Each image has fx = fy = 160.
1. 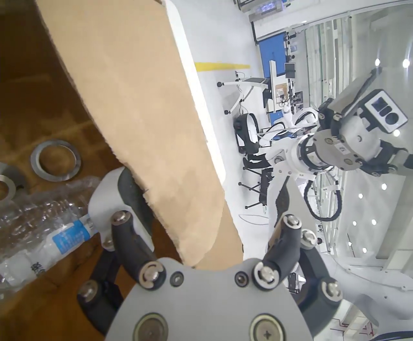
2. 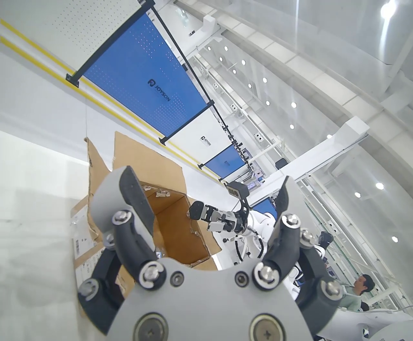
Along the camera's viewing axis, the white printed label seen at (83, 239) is 0.33 meters out.
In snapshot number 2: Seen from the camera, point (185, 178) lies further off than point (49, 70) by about 1.58 meters.
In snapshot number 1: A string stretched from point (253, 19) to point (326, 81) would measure 4.44 meters.
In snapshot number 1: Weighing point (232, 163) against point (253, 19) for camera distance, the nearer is point (232, 163).
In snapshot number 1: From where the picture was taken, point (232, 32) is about 3.13 meters away.
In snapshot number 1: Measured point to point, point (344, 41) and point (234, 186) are 7.91 meters apart.
